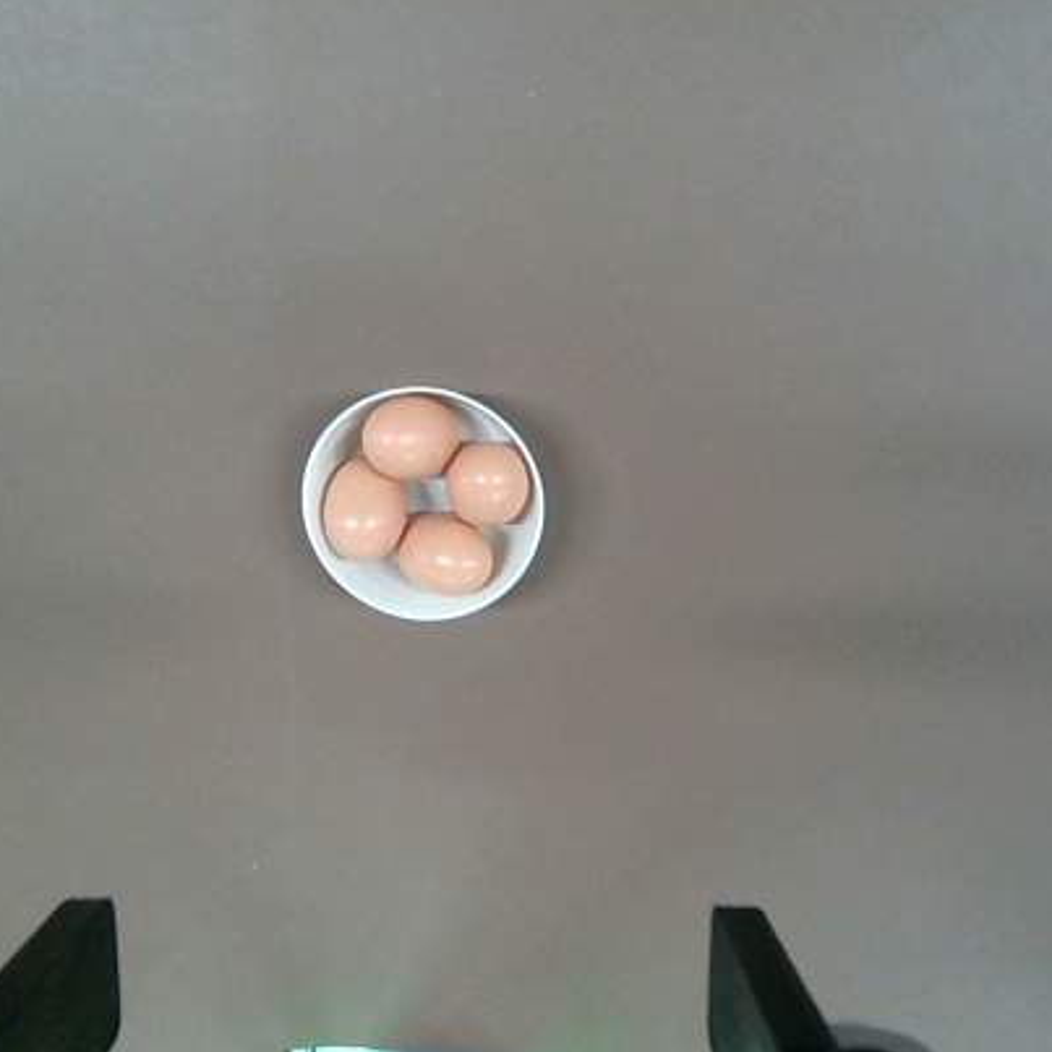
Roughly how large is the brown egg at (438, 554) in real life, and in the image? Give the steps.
Physical span ≈ 4.6 cm
Opposite edges: (400, 554), (492, 554)
Span in pixels = 492 - 400 = 92 px
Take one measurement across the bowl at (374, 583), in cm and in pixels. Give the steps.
Physical span ≈ 12.1 cm
Opposite edges: (304, 503), (544, 503)
Span in pixels = 544 - 304 = 240 px
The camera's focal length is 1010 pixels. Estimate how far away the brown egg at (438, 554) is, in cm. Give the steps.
Depth = focal length * physical span / span in pixels = 1010 * 4.6 / 92 = 50.5 cm
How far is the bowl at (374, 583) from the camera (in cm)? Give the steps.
Depth = focal length * physical span / span in pixels = 1010 * 12.1 / 240 = 50.9 cm
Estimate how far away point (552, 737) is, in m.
0.589
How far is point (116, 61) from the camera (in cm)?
48.1
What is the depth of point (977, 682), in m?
0.557
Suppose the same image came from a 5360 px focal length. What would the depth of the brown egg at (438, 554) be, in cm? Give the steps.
Depth = focal length * physical span / span in pixels = 5360 * 4.6 / 92 = 268.0 cm
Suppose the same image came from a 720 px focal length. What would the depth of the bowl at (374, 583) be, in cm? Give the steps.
Depth = focal length * physical span / span in pixels = 720 * 12.1 / 240 = 36.3 cm
